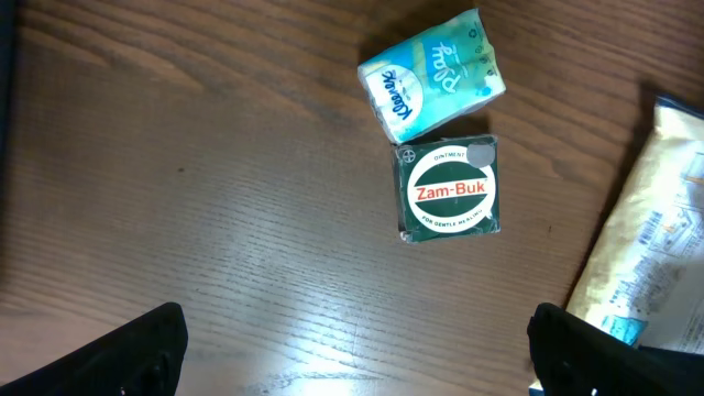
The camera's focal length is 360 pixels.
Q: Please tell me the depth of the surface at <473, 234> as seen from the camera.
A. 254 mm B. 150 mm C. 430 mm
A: A
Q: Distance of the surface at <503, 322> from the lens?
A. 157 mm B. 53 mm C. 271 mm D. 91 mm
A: C
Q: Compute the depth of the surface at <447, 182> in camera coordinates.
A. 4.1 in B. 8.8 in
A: B
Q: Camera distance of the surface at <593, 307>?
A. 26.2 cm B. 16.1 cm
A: A
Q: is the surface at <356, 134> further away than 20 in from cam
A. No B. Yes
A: A
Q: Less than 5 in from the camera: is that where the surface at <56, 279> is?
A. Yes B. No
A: B
